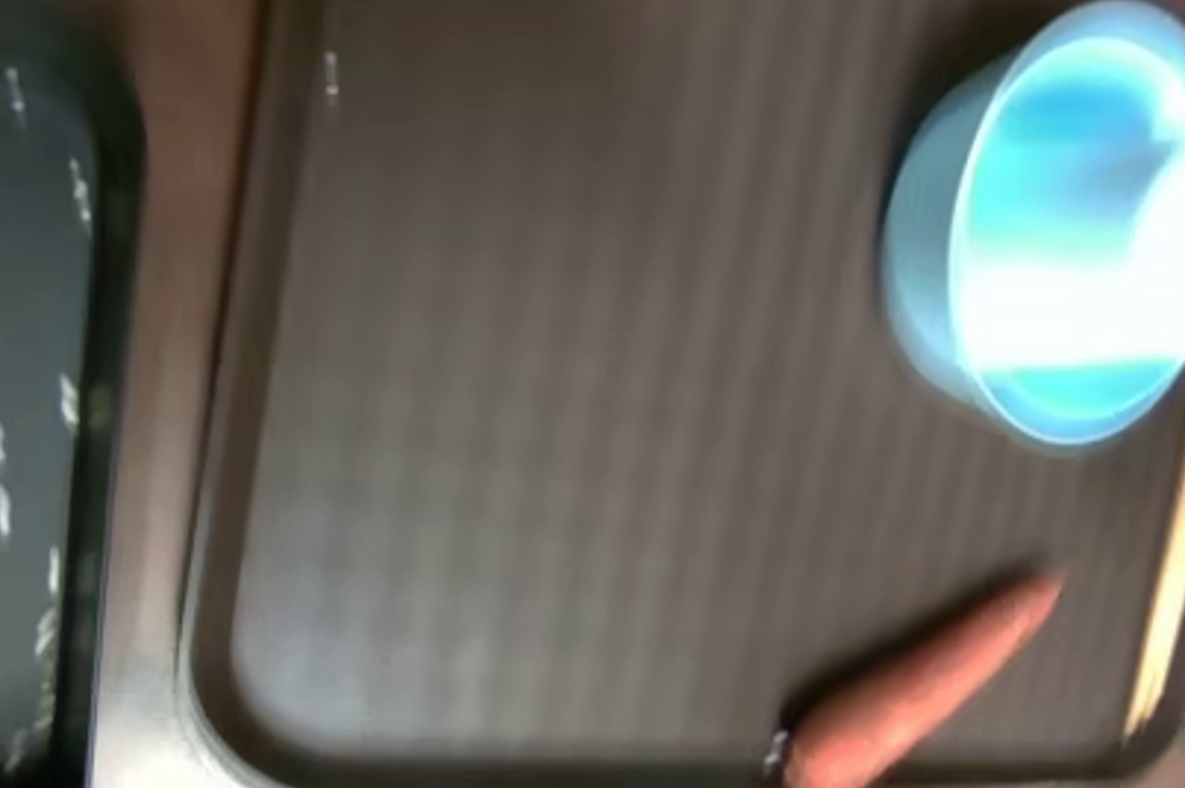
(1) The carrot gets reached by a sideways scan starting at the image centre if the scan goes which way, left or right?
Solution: Right.
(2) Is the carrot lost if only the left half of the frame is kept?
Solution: Yes.
